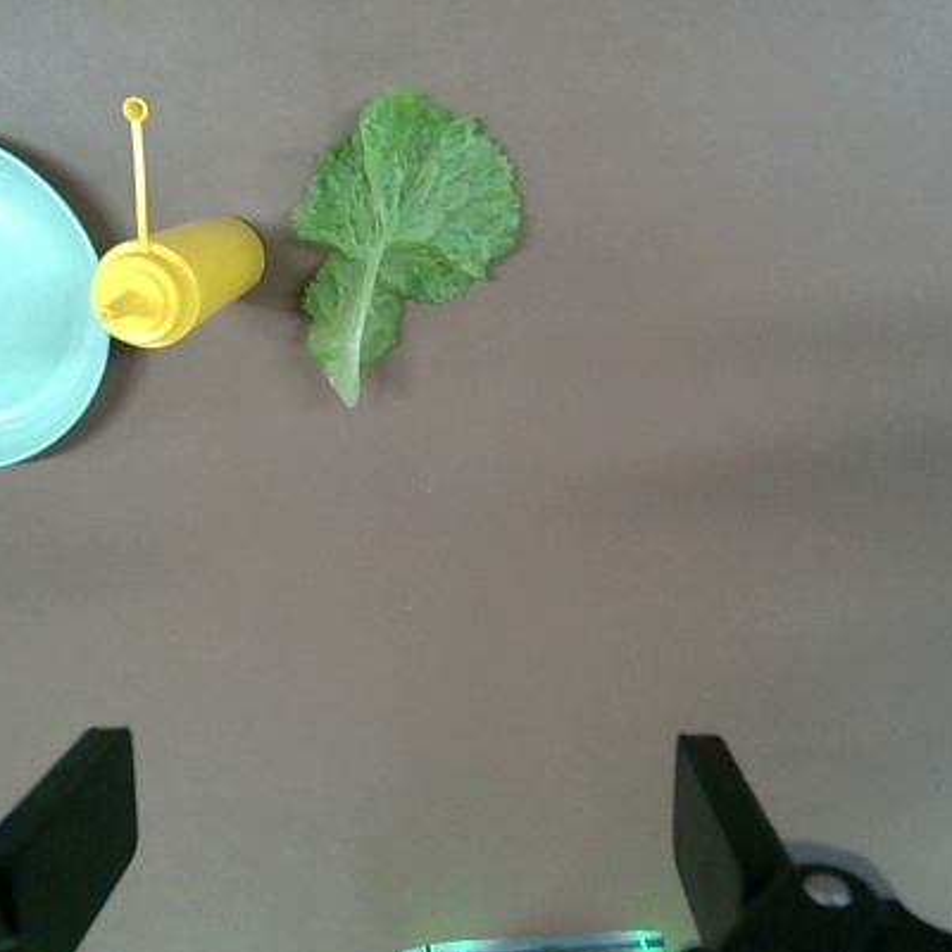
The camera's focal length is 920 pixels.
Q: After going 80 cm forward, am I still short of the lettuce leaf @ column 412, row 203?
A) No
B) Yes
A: A
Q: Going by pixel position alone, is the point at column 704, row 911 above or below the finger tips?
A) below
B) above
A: A
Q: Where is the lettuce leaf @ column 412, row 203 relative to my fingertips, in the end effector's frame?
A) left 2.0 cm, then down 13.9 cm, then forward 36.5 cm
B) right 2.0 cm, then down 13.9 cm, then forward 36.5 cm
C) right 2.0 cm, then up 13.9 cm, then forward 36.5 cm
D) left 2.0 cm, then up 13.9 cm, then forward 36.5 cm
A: D
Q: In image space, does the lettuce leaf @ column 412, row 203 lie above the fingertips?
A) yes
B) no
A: A
